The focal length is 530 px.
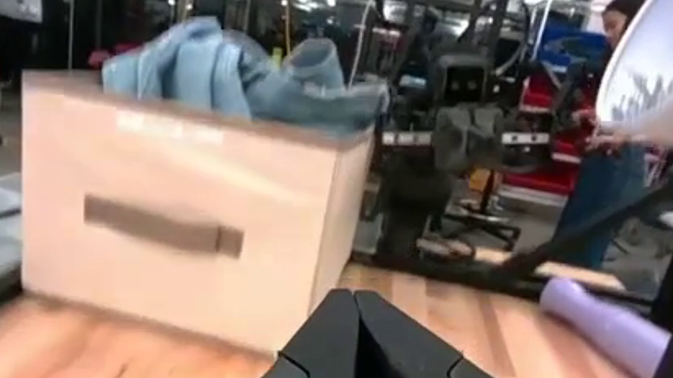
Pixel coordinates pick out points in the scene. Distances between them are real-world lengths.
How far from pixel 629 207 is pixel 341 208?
1.401ft

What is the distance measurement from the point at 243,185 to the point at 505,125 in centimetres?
30.1

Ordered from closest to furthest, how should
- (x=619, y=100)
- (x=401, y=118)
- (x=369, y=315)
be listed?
(x=369, y=315)
(x=619, y=100)
(x=401, y=118)

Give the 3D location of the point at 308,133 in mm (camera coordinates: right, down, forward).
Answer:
(-23, -44, 431)

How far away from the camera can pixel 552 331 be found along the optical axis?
62.7 cm

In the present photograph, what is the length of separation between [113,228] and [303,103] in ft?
0.678

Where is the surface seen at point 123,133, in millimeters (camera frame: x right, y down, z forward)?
(-184, -48, 451)

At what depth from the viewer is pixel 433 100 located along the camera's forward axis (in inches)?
23.90

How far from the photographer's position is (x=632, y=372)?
55.1 cm

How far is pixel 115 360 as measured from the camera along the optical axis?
1.387 ft

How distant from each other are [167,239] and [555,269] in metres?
0.555

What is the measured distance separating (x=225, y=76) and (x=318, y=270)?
19.4 centimetres

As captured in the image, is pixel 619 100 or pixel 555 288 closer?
pixel 619 100

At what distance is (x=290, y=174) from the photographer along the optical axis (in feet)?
1.434

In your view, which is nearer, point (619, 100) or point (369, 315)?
point (369, 315)

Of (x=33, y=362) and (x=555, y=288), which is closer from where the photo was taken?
(x=33, y=362)

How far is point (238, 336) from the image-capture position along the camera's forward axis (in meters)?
0.455

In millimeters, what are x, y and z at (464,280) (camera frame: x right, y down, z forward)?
(172, 125, 723)

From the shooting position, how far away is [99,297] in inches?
18.89

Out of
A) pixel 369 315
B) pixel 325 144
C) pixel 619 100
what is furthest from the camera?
pixel 325 144

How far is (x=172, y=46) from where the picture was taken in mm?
515

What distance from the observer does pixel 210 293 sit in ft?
1.491

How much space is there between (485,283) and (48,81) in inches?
22.49
